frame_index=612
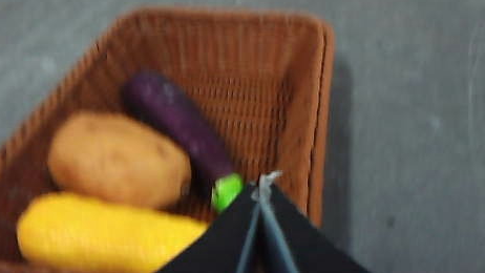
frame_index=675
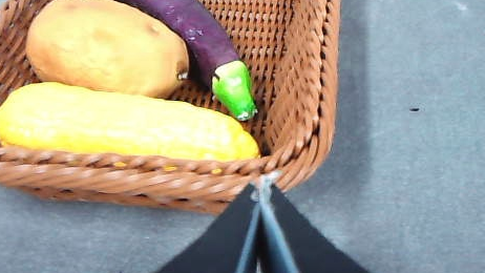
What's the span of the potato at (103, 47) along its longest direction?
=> 86 millimetres
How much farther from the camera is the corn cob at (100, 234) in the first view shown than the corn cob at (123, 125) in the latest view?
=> 33 millimetres
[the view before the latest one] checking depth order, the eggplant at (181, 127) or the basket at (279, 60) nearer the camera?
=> the eggplant
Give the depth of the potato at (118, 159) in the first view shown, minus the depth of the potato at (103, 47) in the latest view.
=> 37 millimetres
